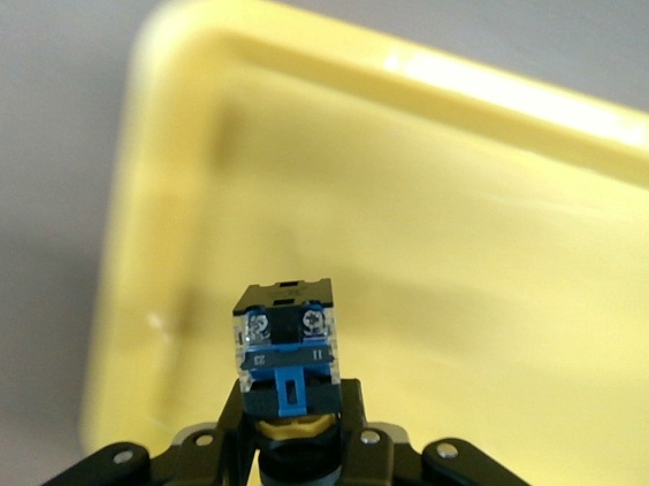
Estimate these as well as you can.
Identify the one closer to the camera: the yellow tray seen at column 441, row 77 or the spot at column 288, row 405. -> the spot at column 288, row 405
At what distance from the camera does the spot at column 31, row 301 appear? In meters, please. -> 0.257 m
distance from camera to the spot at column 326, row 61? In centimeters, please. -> 18.4 cm
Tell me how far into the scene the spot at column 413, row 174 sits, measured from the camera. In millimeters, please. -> 200 mm
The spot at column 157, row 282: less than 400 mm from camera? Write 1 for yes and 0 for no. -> 1
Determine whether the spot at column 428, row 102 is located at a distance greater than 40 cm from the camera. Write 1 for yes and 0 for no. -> 0
